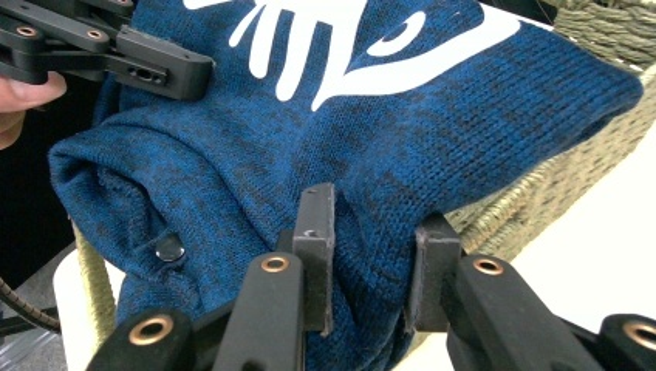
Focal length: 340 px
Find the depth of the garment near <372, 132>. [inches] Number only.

3.5

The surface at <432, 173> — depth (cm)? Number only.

7.2

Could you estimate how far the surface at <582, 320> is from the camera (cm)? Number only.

22.6

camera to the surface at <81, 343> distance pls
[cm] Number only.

32.2

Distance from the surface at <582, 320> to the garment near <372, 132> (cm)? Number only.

23.7

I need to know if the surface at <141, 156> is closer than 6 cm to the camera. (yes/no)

no

